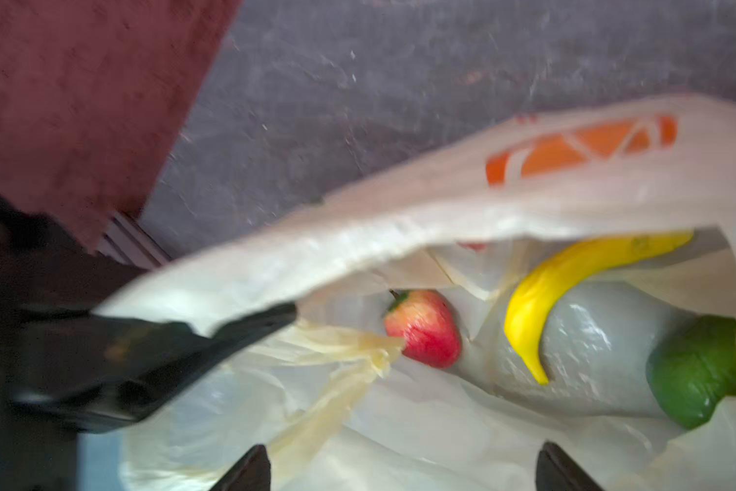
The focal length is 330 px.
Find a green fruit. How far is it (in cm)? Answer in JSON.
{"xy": [696, 372], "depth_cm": 20.9}
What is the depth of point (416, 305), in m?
0.285
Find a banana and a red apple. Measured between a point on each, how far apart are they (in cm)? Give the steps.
Banana: at (544, 291), depth ≈ 25.7 cm
Red apple: at (422, 329), depth ≈ 28.2 cm
Gap across the image ≈ 9.8 cm
Depth gap = 28.2 - 25.7 = 2.5 cm
Distance = √(gap across the image² + depth gap²) = √(9.8² + 2.5²) = 10.1 cm
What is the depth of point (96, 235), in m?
0.532
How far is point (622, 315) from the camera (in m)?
0.265
